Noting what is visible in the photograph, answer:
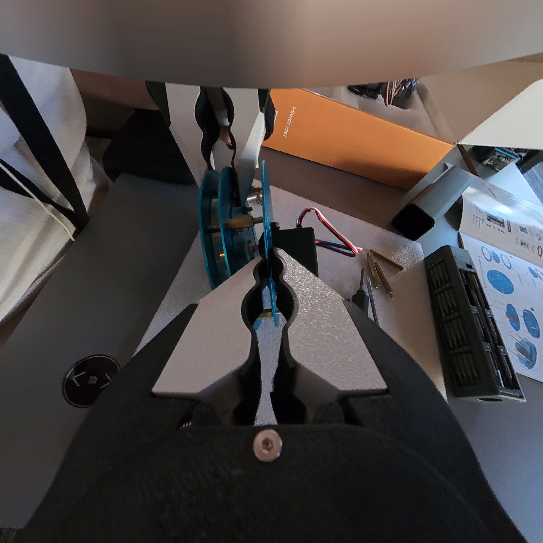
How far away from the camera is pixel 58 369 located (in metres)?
0.171

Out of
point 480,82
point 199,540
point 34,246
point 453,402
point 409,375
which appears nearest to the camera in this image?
point 199,540

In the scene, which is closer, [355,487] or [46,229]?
[355,487]

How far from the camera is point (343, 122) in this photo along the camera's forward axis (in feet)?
1.067

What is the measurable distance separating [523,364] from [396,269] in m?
0.181

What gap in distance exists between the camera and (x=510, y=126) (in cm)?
32.0

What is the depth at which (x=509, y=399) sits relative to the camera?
0.214 metres

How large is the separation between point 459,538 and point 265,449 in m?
0.035

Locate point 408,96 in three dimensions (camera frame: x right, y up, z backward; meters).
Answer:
(0.238, 0.304, -0.428)

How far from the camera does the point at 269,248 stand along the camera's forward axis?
0.460ft

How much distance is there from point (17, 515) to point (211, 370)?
176mm

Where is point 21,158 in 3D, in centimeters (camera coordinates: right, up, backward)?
(-17.8, 8.0, -17.5)

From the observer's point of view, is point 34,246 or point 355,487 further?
point 34,246

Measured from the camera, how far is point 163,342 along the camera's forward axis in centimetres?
7.8

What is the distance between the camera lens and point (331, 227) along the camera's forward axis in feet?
0.919

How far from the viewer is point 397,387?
0.065 meters

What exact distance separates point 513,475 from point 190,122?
402 mm

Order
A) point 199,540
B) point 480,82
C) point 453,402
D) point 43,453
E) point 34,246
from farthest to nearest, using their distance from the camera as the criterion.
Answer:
1. point 480,82
2. point 453,402
3. point 34,246
4. point 43,453
5. point 199,540

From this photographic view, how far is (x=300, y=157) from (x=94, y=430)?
0.391 meters

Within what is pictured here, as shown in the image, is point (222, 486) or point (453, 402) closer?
point (222, 486)

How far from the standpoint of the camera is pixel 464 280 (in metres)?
0.277

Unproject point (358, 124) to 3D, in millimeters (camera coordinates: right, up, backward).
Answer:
(116, 194, -326)

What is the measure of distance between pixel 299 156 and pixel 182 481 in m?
0.396
